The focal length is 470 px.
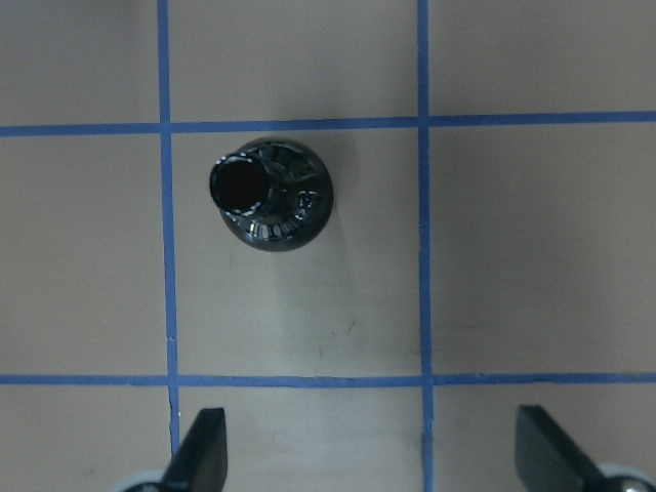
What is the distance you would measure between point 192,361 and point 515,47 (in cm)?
41.9

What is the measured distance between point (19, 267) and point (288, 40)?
33.5cm

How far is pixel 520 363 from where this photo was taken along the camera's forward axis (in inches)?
17.51

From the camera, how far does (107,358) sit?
18.00 inches

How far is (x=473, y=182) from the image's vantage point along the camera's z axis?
1.436 feet

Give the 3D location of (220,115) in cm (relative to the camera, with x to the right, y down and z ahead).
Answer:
(-10.4, -12.1, 44.2)

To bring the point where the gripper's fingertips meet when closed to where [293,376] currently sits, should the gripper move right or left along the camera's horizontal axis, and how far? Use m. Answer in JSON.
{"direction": "left", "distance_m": 0.049}

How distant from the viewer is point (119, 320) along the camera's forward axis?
45.5 cm

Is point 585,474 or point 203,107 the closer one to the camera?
point 585,474

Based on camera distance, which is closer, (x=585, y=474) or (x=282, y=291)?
(x=585, y=474)

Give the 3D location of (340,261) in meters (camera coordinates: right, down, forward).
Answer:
(0.008, 0.016, 0.445)

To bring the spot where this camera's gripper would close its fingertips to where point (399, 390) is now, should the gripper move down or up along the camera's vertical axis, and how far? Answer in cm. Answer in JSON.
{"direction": "down", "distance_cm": 7.9}

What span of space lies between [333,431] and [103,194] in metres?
0.315

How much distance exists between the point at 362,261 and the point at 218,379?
17.8cm

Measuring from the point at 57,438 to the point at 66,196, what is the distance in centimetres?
23.7

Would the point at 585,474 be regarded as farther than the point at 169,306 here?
No

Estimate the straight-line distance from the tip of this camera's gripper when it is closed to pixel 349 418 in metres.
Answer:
0.311

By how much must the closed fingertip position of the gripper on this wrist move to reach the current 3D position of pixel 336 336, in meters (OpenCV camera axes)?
(-0.008, 0.028, 0.288)

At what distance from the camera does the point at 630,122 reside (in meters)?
0.430

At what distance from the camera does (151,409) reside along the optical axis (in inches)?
18.04

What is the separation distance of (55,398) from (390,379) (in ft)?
1.068

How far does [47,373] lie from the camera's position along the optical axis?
1.509 feet

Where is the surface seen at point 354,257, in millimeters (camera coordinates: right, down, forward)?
(20, 12, 445)

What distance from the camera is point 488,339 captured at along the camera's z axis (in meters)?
0.445

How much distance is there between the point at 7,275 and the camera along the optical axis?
17.96 inches
